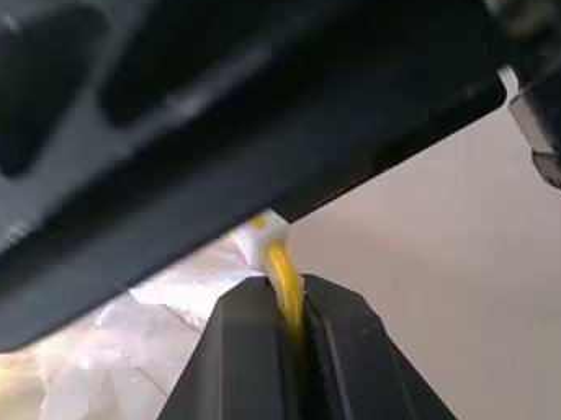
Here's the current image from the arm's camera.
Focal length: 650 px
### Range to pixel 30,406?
6 inches.

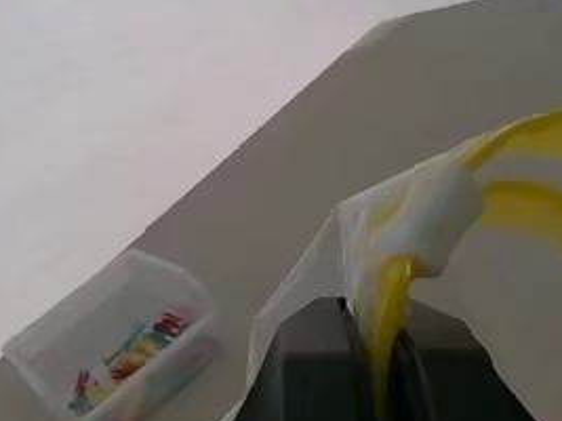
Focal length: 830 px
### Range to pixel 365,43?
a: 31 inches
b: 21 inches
a: 31 inches

